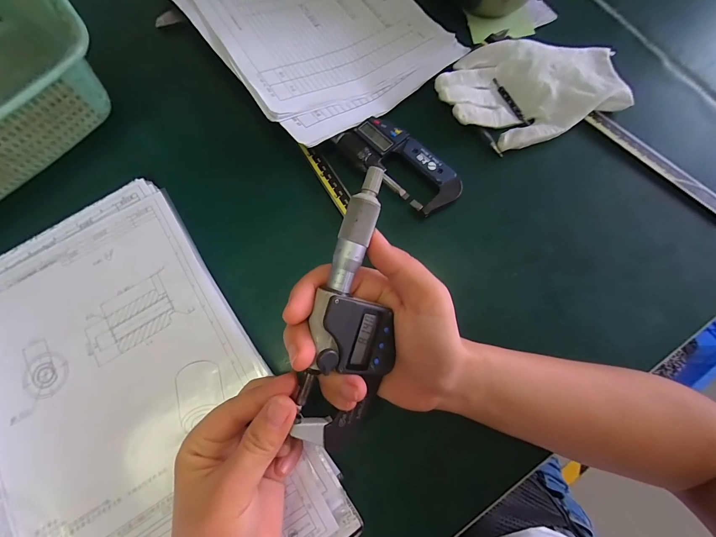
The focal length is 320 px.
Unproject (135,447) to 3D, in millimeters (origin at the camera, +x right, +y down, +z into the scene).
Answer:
(-159, 128, 225)

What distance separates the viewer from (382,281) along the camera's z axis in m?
0.198

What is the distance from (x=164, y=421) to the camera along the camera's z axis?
23.0cm

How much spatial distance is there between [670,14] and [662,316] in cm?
49.7

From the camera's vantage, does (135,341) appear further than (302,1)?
No

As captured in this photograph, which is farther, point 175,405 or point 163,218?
point 163,218

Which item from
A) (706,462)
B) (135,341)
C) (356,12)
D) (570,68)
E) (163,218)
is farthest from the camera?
(356,12)

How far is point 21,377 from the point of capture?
24.0cm

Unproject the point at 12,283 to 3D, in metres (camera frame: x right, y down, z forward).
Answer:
(-0.280, 0.012, 0.256)

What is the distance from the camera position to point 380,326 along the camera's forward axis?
0.185 m

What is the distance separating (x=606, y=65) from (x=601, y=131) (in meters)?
0.069

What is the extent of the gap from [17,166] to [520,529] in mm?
555

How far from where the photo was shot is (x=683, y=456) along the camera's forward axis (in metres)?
0.190

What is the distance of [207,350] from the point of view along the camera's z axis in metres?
0.243

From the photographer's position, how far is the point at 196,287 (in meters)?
0.255

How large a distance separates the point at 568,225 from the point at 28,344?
455 mm

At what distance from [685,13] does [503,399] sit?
609 mm

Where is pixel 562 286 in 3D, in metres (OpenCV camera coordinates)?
(0.176, 0.015, 0.271)

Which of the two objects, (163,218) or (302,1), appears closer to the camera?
(163,218)

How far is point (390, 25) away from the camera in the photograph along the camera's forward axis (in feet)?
1.088

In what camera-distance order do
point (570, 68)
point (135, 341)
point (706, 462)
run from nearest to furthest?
1. point (706, 462)
2. point (135, 341)
3. point (570, 68)

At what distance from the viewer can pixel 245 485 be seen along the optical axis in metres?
0.158

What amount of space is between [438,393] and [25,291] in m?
0.328
